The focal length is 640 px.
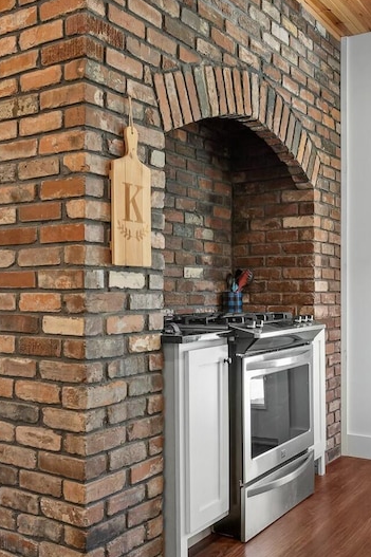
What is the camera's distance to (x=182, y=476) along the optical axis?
226 cm

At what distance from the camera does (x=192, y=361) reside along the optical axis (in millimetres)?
2319

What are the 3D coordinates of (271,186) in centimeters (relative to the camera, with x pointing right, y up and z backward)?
(49, 53, -367)

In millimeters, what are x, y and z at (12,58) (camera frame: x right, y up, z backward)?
(-573, 727, -2154)

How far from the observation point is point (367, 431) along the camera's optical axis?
379 cm

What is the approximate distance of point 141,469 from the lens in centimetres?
218

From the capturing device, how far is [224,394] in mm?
2521

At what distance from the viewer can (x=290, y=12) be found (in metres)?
3.30

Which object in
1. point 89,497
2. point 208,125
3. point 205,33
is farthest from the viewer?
point 208,125

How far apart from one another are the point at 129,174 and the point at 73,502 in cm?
104

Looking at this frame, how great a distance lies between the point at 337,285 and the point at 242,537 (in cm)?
176

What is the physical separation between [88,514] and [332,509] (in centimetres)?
141

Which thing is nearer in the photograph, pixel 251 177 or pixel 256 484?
pixel 256 484

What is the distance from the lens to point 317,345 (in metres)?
3.40

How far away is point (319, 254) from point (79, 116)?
1.98 metres

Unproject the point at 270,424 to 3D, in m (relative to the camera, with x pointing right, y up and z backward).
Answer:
(0.37, -0.64, -2.80)

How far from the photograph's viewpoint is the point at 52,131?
204cm

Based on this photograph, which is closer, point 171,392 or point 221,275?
point 171,392

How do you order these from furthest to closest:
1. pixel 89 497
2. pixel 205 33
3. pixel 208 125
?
pixel 208 125
pixel 205 33
pixel 89 497

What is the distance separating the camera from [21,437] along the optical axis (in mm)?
2100

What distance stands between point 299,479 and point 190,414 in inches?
38.9

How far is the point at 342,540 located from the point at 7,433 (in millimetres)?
1401

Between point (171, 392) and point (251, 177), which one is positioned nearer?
point (171, 392)
